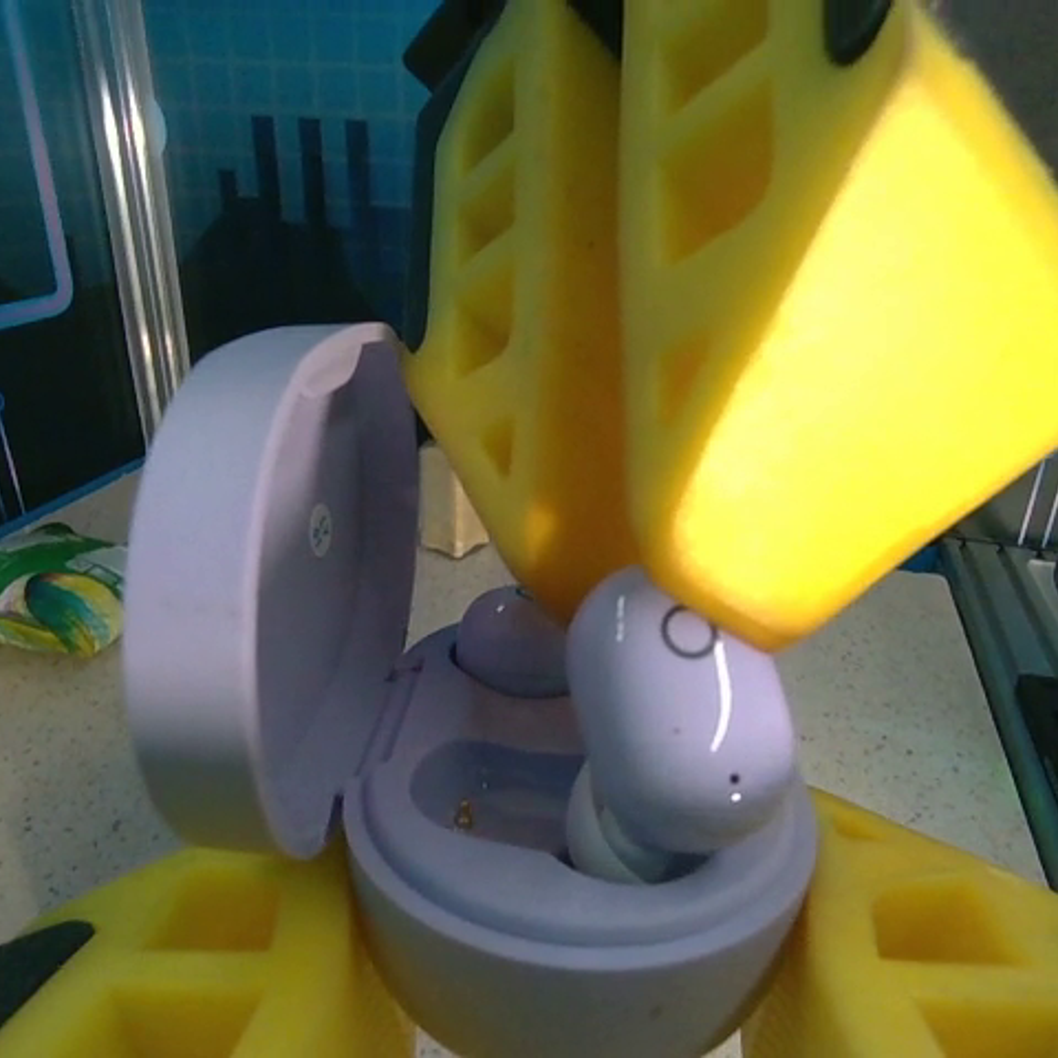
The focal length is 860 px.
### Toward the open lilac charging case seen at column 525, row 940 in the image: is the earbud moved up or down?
down

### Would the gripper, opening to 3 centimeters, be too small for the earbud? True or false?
false

